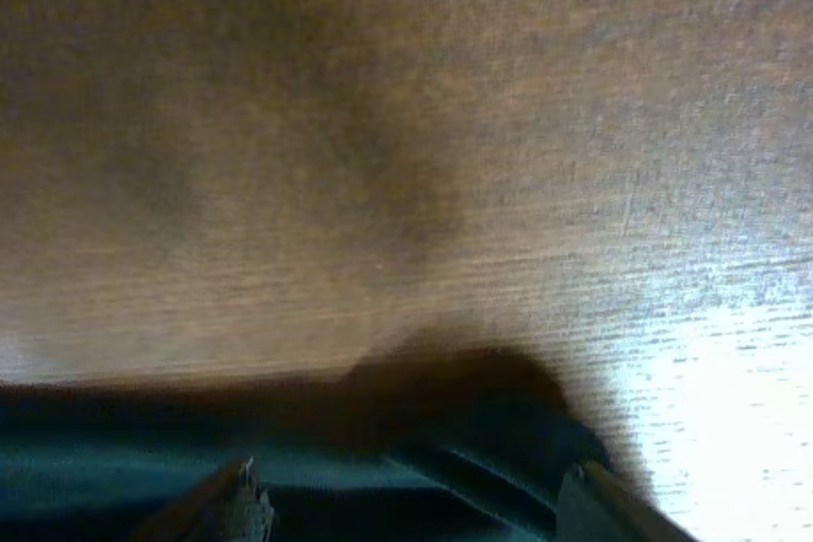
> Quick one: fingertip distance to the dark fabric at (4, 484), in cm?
approximately 14.0 cm
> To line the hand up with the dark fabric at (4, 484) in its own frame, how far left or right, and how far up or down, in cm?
left by 11.8 cm, down by 5.2 cm
